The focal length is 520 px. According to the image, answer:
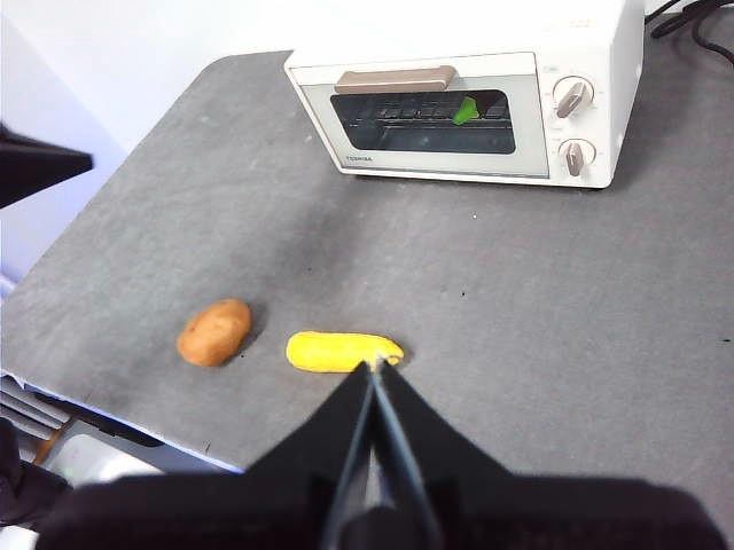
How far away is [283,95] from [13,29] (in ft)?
2.865

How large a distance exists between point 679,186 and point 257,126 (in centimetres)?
68.1

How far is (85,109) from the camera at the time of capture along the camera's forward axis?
4.807 ft

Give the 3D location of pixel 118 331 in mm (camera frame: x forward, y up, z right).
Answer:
(736, -83, -365)

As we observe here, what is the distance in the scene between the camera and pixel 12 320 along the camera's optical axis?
83.8 centimetres

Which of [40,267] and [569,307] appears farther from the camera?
[40,267]

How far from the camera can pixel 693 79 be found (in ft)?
2.145

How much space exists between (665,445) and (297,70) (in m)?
0.534

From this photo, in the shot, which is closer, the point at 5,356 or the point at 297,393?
the point at 297,393

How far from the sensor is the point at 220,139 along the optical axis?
95.5 centimetres

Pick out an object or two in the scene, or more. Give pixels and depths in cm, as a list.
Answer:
- oven (459,108): 58.1 cm

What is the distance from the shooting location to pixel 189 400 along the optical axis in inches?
24.49

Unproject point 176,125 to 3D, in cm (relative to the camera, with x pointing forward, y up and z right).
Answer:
(104.5, 29.9, -40.3)

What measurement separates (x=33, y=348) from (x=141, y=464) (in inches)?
12.62

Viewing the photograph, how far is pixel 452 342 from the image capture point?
550 mm

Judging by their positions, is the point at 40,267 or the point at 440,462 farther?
the point at 40,267

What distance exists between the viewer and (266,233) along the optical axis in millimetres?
758

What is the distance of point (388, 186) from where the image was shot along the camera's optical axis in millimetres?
730
